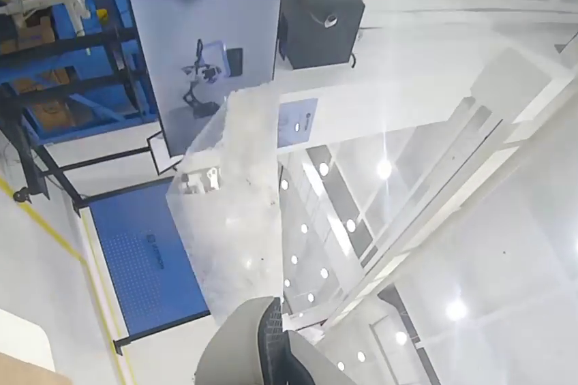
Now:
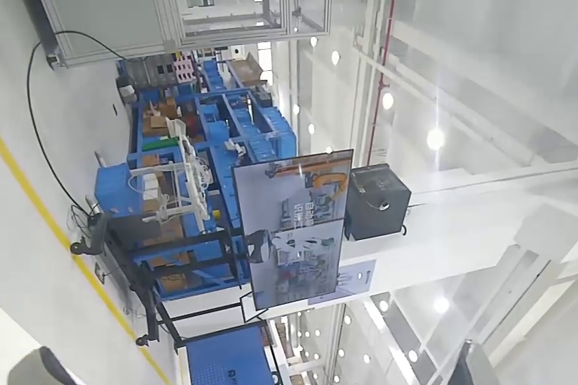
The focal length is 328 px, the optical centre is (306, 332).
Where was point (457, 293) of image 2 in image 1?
[401, 156]
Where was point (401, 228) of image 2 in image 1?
[350, 58]
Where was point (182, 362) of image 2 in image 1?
[87, 227]
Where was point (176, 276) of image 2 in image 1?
[56, 107]
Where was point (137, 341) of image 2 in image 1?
[15, 197]
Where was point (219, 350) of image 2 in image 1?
[132, 211]
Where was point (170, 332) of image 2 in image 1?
[63, 188]
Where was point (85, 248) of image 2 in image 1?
out of view
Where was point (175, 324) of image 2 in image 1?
[68, 176]
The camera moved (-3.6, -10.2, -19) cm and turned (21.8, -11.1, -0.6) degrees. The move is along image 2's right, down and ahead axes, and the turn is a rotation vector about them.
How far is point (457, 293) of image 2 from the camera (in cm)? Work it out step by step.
Match in image 1: (401, 156)
Lens distortion: small
Without the rotation = (401, 156) rotated by (-21.8, 11.1, 0.6) degrees = (460, 290)
Parallax in x = 460 - 457 = 3 px, too small to triangulate
Estimated depth ≈ 540.0 cm
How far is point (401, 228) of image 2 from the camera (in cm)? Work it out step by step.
Match in image 1: (350, 58)
Lens distortion: too large to triangulate
Estimated depth ≈ 363.0 cm
